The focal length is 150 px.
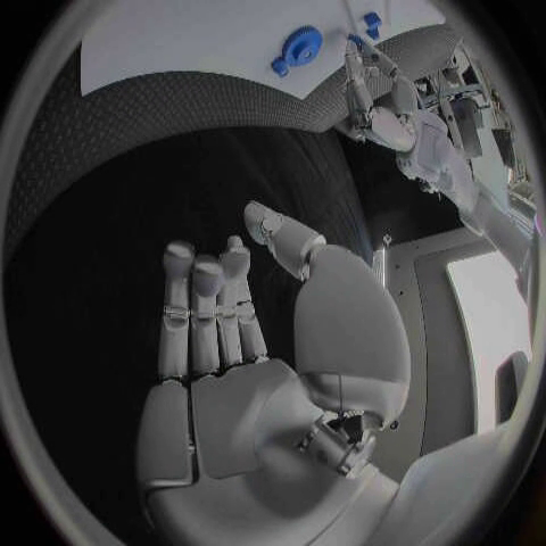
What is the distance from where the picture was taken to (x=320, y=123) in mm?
489

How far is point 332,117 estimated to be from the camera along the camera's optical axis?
0.472 meters

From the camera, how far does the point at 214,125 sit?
0.218 m

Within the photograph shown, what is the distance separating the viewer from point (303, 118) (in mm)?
385

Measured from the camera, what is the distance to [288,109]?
0.976 feet

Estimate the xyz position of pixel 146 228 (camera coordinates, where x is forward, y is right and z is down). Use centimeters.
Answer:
(17.6, -17.7, -5.1)

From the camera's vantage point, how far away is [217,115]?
19.8 cm

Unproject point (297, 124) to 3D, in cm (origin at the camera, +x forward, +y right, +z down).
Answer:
(41.0, 9.5, -39.1)

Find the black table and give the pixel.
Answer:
(148, 159)

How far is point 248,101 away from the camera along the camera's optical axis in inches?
8.12

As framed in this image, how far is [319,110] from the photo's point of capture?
37.1 cm

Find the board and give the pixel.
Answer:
[172, 47]
